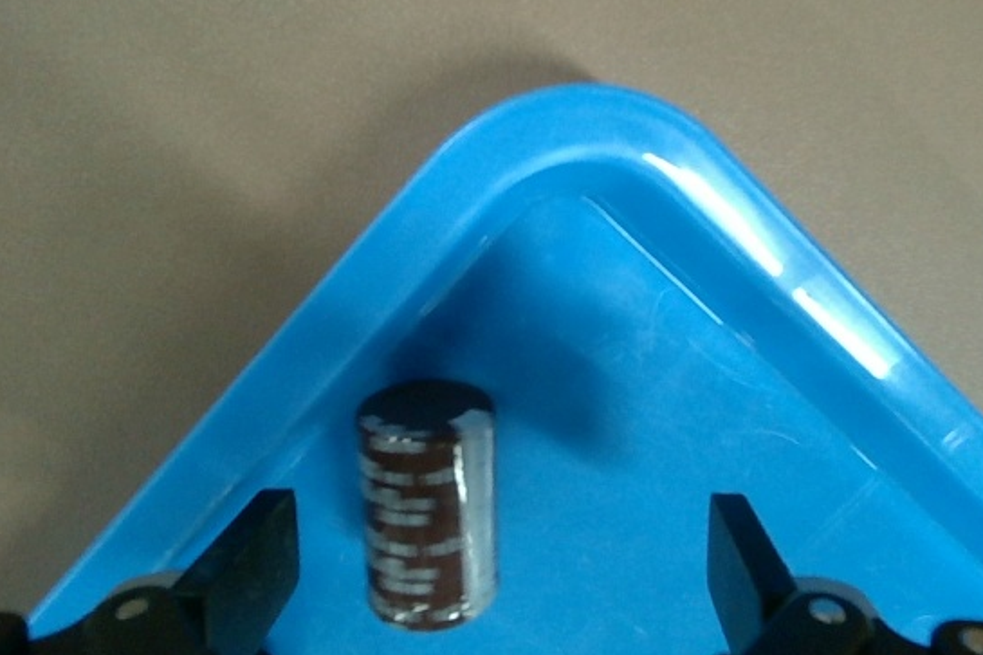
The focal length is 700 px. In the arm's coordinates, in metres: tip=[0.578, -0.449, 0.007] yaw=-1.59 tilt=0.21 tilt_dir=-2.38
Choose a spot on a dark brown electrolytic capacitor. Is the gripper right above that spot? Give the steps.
Dark brown electrolytic capacitor: pixel (428, 504)
Where the gripper would land: (499, 507)
Offset right in the image ≈ -0.015 m
Offset up in the image ≈ 0.024 m
Image right, in the arm's axes = (cos(yaw), sin(yaw)) = (cos(-1.59), sin(-1.59)) = (-0.019, -1.000)
Image up, in the arm's axes = (-sin(yaw), cos(yaw)) = (1.000, -0.019)
Move = offset right × image right + offset up × image up = -0.015 × (-0.019, -1.000) + 0.024 × (1.000, -0.019) = (0.024, 0.015) m
New position = tip + move = (0.578, -0.449) + (0.024, 0.015) = (0.602, -0.434) m
Distance to move = √(0.024² + 0.015²) = 0.028 m
Lined up (within 0.02 m)? 0.028 ≥ 0.02, so no
